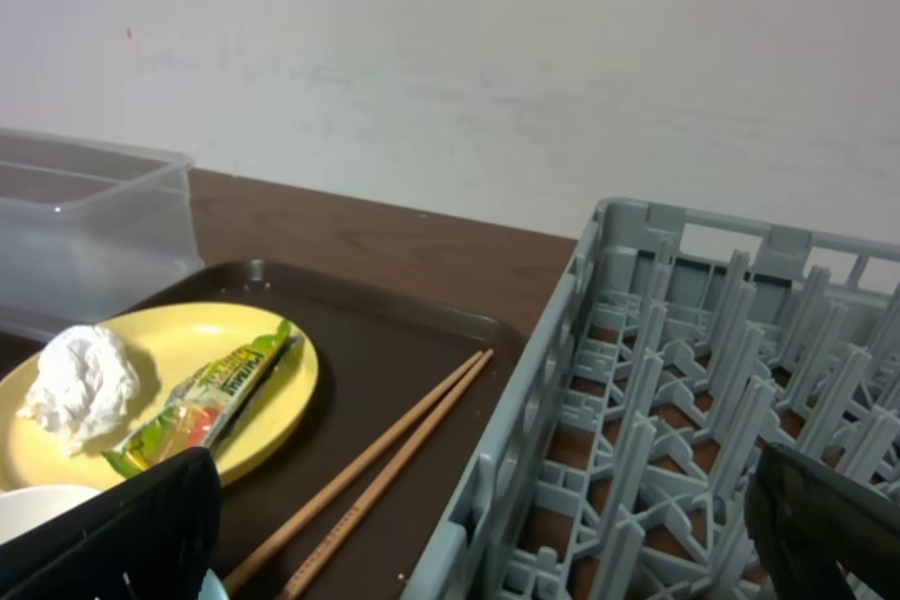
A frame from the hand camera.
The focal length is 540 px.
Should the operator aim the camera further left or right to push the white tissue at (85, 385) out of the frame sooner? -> right
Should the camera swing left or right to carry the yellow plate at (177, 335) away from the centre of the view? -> right
